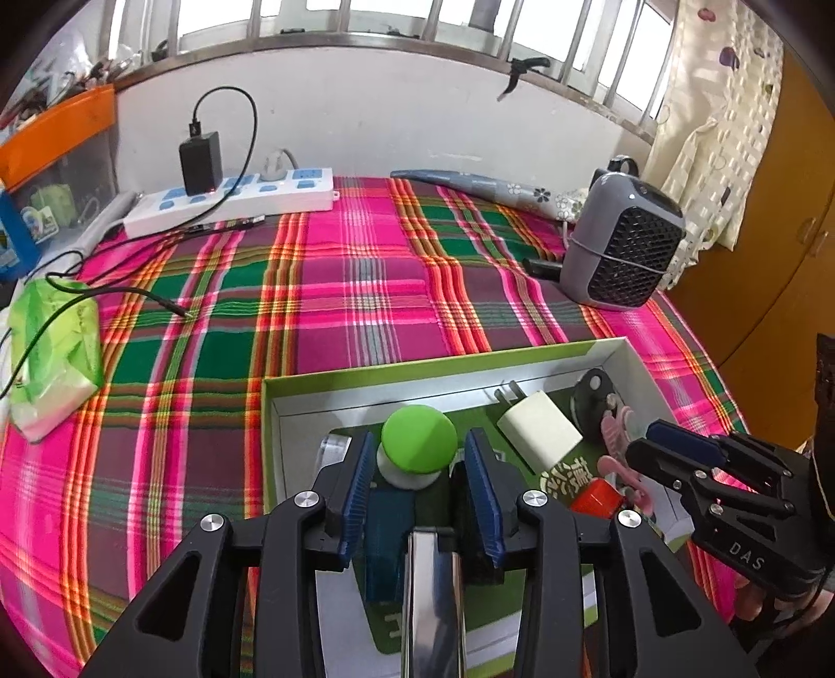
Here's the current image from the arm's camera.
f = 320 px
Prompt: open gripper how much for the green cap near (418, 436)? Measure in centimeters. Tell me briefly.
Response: The width of the green cap near (418, 436) is 3.3 centimeters.

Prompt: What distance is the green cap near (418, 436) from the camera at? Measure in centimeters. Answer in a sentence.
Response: The green cap near (418, 436) is at a depth of 13.5 centimeters.

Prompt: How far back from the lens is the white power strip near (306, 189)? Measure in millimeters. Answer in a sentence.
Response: Seen from the camera, the white power strip near (306, 189) lies at a depth of 285 millimeters.

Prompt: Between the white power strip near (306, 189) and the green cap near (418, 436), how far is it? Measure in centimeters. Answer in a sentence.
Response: A string stretched from the green cap near (418, 436) to the white power strip near (306, 189) would measure 27.8 centimeters.

